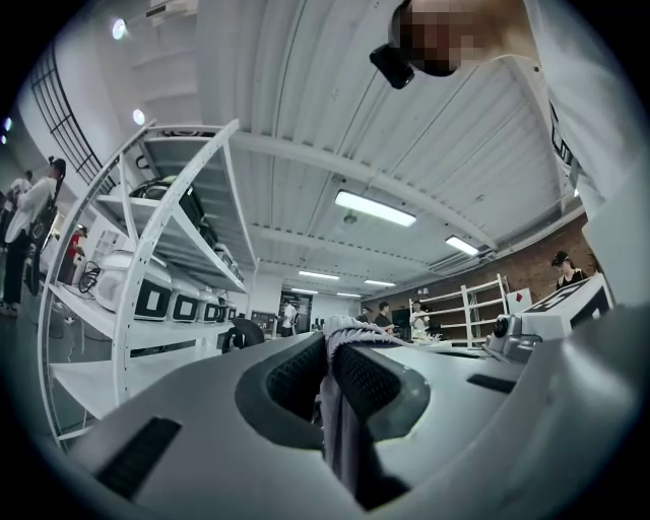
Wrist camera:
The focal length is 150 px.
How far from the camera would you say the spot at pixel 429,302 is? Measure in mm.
Looks like 4253 mm.
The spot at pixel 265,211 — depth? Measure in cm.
Roughly 261.3 cm.
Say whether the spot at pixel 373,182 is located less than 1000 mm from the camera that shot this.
No
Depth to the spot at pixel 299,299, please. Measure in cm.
Around 506.7 cm.
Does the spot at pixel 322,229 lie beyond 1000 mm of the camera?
Yes
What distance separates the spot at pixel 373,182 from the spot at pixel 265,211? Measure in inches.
Roughly 75.4 in.
